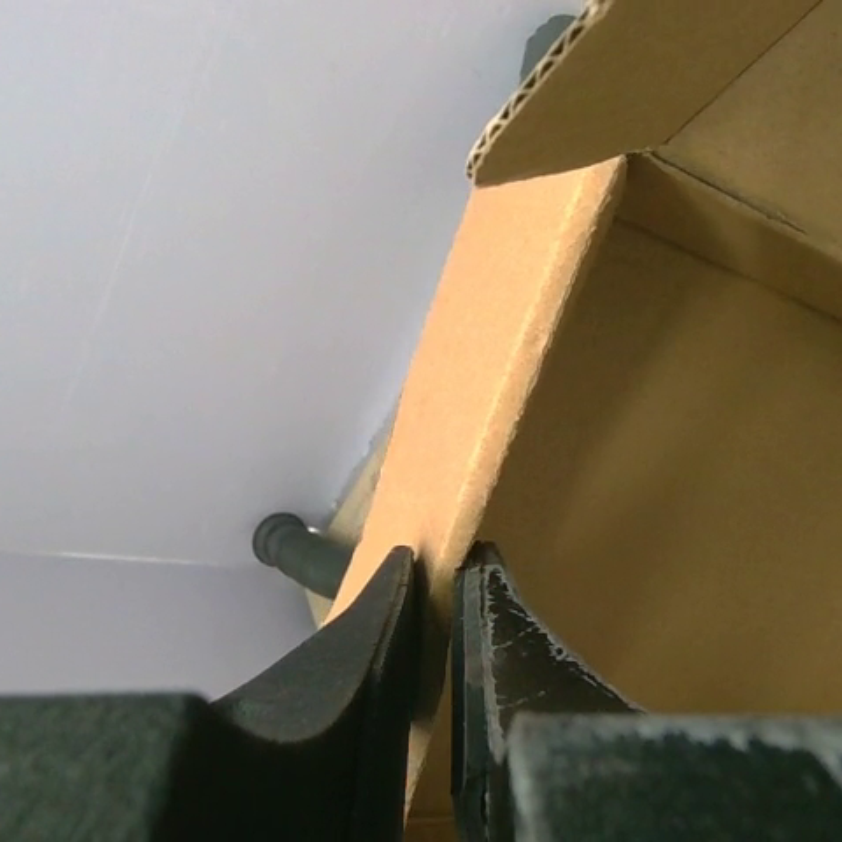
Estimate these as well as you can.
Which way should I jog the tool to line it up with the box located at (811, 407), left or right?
Right
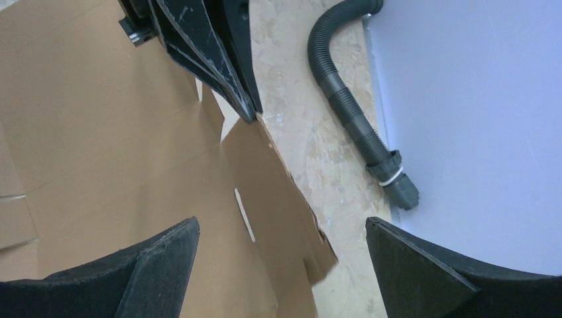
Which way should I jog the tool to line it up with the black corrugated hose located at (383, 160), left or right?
Right
